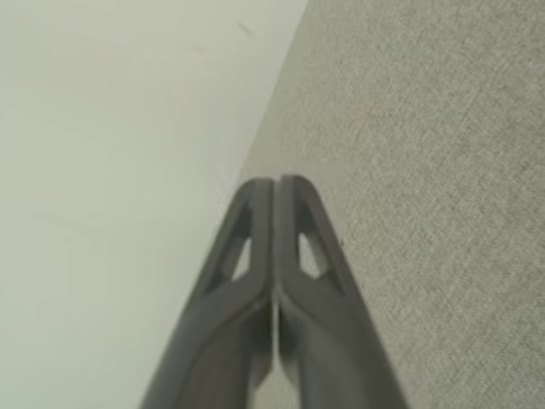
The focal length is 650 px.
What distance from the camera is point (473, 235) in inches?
8.22

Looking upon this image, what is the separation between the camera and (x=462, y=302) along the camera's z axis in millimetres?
207

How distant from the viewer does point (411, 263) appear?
0.236 meters

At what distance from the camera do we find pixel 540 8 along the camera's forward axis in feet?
0.655

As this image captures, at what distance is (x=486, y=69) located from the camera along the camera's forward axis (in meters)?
0.218

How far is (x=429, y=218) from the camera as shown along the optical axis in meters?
0.232
